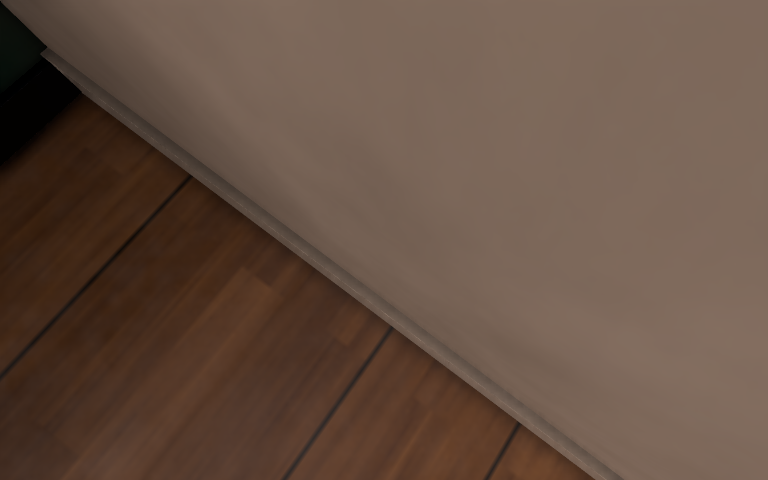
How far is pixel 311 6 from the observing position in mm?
161

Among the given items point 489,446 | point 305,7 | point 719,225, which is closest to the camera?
point 719,225

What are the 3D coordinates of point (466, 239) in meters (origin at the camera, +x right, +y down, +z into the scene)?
(0.052, 0.000, 0.260)

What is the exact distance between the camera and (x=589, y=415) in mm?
465

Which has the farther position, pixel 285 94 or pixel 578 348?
pixel 578 348

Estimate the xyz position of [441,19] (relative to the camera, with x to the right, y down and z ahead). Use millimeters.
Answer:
(18, -67, 126)

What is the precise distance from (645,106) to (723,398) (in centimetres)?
19.7

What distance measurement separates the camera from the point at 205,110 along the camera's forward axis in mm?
414

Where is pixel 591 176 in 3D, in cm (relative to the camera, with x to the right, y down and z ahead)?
(7.1, -2.2, 14.1)

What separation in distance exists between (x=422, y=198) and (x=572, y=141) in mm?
123

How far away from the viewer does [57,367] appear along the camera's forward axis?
0.795 m

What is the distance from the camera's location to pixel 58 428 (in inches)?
30.39

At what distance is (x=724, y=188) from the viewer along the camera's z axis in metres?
0.112

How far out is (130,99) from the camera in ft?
2.235

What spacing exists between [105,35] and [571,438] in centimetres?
87.6

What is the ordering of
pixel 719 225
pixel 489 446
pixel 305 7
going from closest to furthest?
1. pixel 719 225
2. pixel 305 7
3. pixel 489 446

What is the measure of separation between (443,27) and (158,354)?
88.3 cm

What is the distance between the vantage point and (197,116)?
18.18 inches

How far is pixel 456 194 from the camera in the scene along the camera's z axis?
8.54 inches

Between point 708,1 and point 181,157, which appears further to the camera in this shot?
point 181,157

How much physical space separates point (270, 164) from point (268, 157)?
0.067ft

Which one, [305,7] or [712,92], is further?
[305,7]

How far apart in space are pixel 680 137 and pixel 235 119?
0.348 metres
